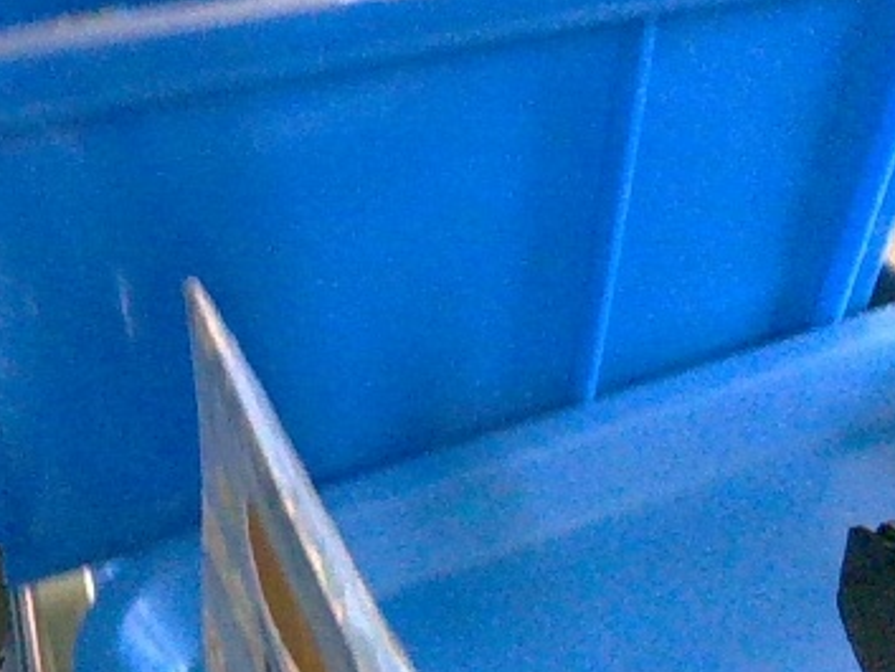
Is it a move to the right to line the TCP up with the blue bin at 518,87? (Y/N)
Y
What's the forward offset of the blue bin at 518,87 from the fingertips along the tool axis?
I'd say 17.4 cm.
